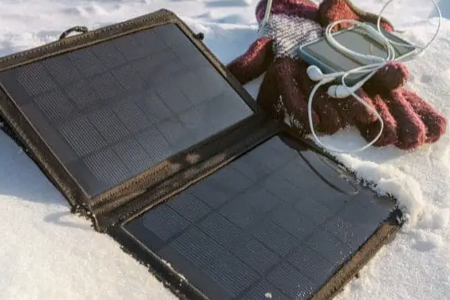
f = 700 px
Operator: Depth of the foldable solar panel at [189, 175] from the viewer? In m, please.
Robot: 0.532 m
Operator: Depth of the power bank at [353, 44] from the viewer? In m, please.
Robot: 0.682 m
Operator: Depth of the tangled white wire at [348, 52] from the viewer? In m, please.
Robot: 0.652 m
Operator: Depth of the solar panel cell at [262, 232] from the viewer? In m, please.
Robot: 0.501 m
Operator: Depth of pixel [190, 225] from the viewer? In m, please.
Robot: 0.497 m
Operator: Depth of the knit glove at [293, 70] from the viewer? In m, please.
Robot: 0.638 m
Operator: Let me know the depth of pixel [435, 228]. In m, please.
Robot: 0.537 m
